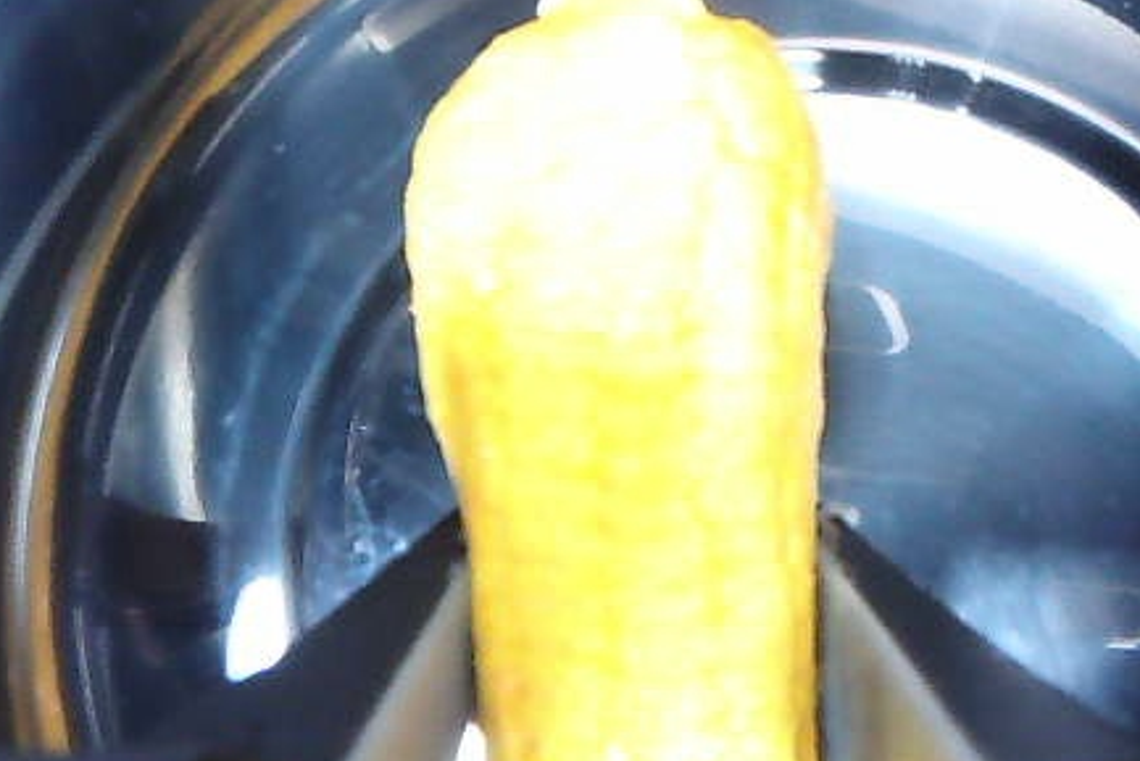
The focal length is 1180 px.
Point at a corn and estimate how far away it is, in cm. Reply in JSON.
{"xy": [625, 470], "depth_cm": 9.7}
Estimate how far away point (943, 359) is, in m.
0.170
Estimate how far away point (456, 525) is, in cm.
11.8
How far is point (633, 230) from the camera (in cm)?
9.5
